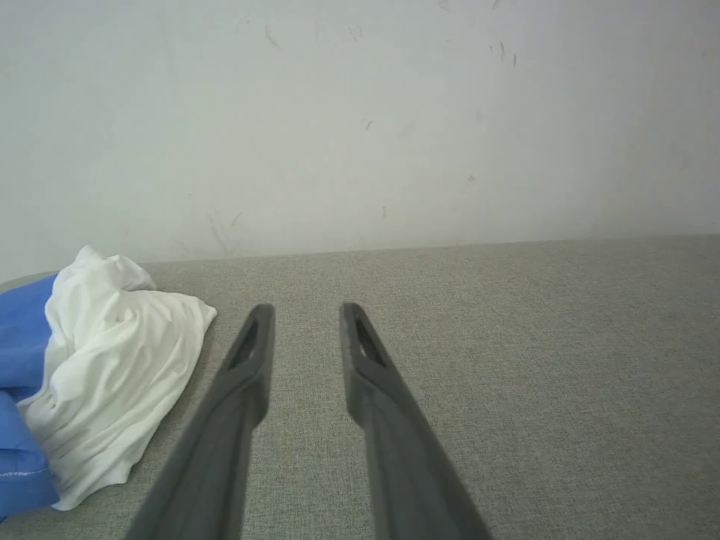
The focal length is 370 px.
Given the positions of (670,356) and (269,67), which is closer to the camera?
(670,356)

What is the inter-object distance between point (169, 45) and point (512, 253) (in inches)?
18.78

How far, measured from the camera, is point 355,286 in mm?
381

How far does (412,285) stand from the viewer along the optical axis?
0.385 metres

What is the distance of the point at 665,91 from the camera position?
521 mm

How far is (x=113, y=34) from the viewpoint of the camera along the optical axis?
15.72 inches

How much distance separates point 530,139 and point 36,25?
0.646m

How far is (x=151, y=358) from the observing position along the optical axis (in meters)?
0.227

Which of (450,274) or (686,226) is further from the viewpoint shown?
(686,226)

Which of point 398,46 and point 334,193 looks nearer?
point 398,46

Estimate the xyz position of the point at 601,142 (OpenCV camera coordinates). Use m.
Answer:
(0.340, -0.180, 0.553)

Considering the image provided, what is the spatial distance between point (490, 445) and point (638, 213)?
1.880 ft

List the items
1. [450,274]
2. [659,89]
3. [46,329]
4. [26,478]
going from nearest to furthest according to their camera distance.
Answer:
[26,478] < [46,329] < [450,274] < [659,89]

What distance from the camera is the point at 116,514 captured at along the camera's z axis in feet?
0.630

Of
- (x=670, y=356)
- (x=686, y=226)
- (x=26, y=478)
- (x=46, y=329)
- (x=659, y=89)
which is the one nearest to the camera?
(x=26, y=478)

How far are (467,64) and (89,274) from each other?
0.475 meters

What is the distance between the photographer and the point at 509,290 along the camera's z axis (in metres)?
0.377

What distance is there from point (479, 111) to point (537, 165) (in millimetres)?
127

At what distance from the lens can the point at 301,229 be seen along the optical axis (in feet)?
1.895

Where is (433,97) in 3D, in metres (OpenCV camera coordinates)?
(0.095, -0.223, 0.490)

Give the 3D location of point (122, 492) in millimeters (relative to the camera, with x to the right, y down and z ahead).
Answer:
(-137, 130, 201)

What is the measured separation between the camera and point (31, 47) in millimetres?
392

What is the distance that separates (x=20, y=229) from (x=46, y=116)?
200 millimetres
